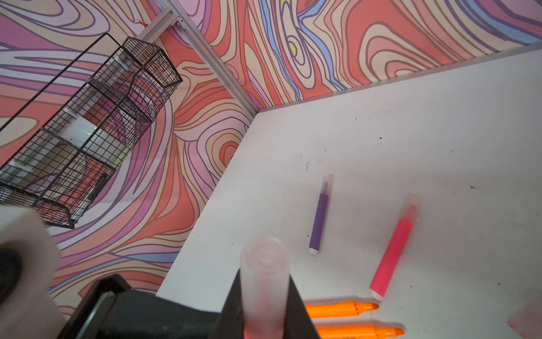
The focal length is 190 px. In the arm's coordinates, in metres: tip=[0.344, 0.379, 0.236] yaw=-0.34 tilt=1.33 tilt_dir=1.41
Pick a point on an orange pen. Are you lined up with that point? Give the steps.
Orange pen: at (349, 308)
Going straight down, the gripper lands at: (369, 333)
Gap right in the picture ≈ -0.015 m
Gap up in the picture ≈ 0.023 m
Picture right, in the arm's axes = (cos(yaw), sin(yaw)) = (cos(-0.34), sin(-0.34)) = (0.943, -0.333)
Picture up, in the arm's axes = (-sin(yaw), cos(yaw)) = (0.333, 0.943)
Move = gap right × picture right + gap up × picture up = -0.015 × (0.943, -0.333) + 0.023 × (0.333, 0.943) = (-0.006, 0.027) m
Goal = tip + move = (0.344, 0.379) + (-0.006, 0.027) = (0.338, 0.406) m
Distance to move = √((-0.006)² + 0.027²) = 0.028 m
Lined up (within 0.02 m)? 0.028 ≥ 0.02, so no
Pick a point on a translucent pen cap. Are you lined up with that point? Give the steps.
Translucent pen cap: at (262, 326)
Going straight down, the gripper lands at: (369, 333)
Gap right in the picture ≈ 0.010 m, ignoring height (the point only appears left of the landing spot because of the viewpoint)
Gap up in the picture ≈ -0.020 m, ignoring height (the point only appears above the landing spot because of the viewpoint)
Picture right, in the arm's axes = (cos(yaw), sin(yaw)) = (cos(-0.34), sin(-0.34)) = (0.943, -0.333)
Picture up, in the arm's axes = (-sin(yaw), cos(yaw)) = (0.333, 0.943)
Move = gap right × picture right + gap up × picture up = 0.010 × (0.943, -0.333) + (-0.020) × (0.333, 0.943) = (0.003, -0.022) m
Goal = tip + move = (0.344, 0.379) + (0.003, -0.022) = (0.347, 0.357) m
Distance to move = √(0.003² + (-0.022)²) = 0.022 m
Lined up (within 0.02 m)? 0.022 ≥ 0.02, so no
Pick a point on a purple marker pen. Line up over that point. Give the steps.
Purple marker pen: at (328, 179)
Going straight down, the gripper lands at: (369, 333)
Gap right in the picture ≈ 0.012 m, ignoring height (the point only appears left of the landing spot because of the viewpoint)
Gap up in the picture ≈ 0.216 m
Picture right, in the arm's axes = (cos(yaw), sin(yaw)) = (cos(-0.34), sin(-0.34)) = (0.943, -0.333)
Picture up, in the arm's axes = (-sin(yaw), cos(yaw)) = (0.333, 0.943)
Move = gap right × picture right + gap up × picture up = 0.012 × (0.943, -0.333) + 0.216 × (0.333, 0.943) = (0.083, 0.200) m
Goal = tip + move = (0.344, 0.379) + (0.083, 0.200) = (0.427, 0.579) m
Distance to move = √(0.083² + 0.200²) = 0.217 m
Lined up already (within 0.02 m)? 0.217 ≥ 0.02, so no
